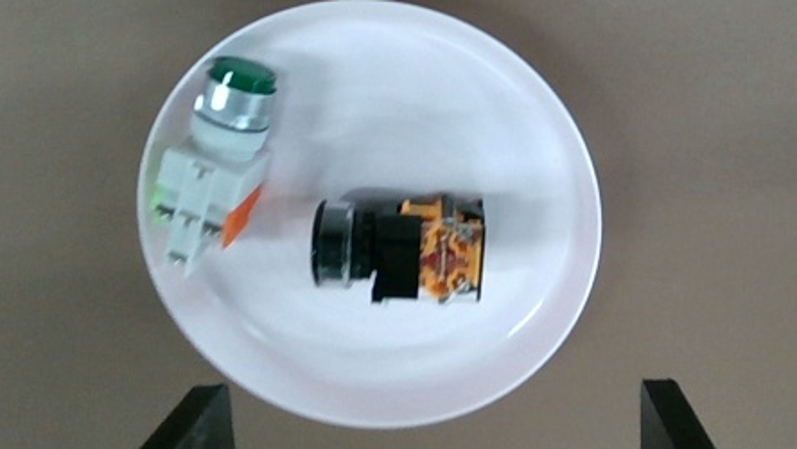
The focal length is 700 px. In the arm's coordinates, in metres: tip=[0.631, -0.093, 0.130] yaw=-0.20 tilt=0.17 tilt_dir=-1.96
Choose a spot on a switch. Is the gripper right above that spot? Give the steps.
Switch: pixel (402, 250)
Spot straight below the gripper: (460, 207)
Offset right in the image: about -0.023 m
Offset up in the image: about -0.013 m
Image right, in the arm's axes = (cos(yaw), sin(yaw)) = (cos(-0.20), sin(-0.20)) = (0.980, -0.199)
Image up, in the arm's axes = (-sin(yaw), cos(yaw)) = (0.199, 0.980)
Move = offset right * image right + offset up * image up = -0.023 * (0.980, -0.199) + (-0.013) * (0.199, 0.980) = (-0.025, -0.008) m
New position = tip + move = (0.631, -0.093) + (-0.025, -0.008) = (0.606, -0.101) m
Distance to move = sqrt((-0.025)^2 + (-0.008)^2) = 0.026 m
Lined up (within 0.02 m)? 0.026 >= 0.02, so no
